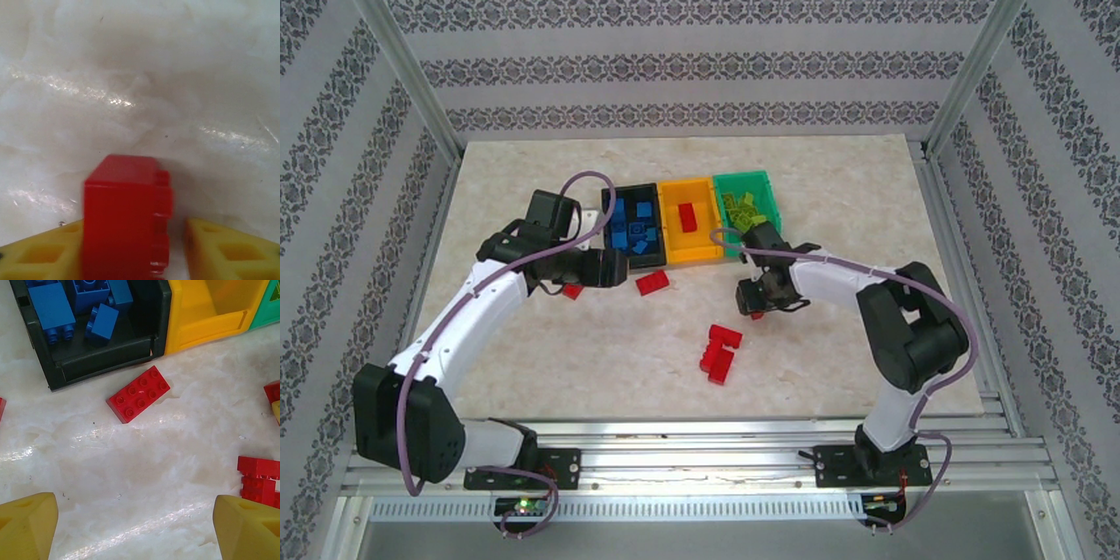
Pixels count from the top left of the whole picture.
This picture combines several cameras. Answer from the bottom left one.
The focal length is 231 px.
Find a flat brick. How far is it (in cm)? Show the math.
Position in the image: (139, 394)
Edge pixels: (115, 413), (163, 377)
Size in pixels = sqrt((163 - 115)^2 + (413 - 377)^2) = 60 px
True size: about 6.6 cm
Distance = focal length * true size / size in pixels = 231 * 6.6 / 60 = 25.4 cm
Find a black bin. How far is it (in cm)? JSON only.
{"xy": [103, 356], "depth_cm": 21.0}
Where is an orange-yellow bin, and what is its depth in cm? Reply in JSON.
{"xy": [202, 324], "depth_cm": 23.9}
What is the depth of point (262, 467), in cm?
27.5
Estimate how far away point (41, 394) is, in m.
0.231
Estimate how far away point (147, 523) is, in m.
0.258
